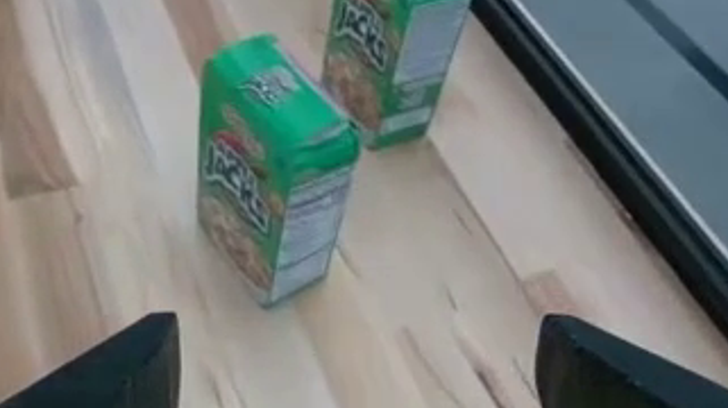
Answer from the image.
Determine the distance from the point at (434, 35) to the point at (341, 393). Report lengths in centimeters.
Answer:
20.3 centimeters
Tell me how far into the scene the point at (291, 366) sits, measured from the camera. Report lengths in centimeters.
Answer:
37.9 centimeters
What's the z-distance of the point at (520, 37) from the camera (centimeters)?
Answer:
56.1 centimeters
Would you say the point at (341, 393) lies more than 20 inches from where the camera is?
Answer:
no
